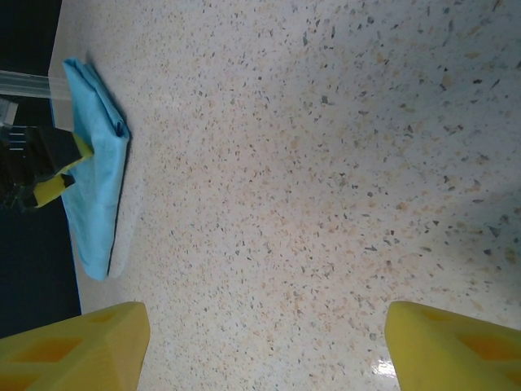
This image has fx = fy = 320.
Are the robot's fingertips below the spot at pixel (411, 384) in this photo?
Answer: no
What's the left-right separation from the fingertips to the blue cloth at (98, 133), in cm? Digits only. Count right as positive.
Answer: -19
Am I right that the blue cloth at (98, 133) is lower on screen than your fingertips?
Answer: no
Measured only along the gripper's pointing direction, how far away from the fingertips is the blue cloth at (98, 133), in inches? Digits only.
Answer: 11
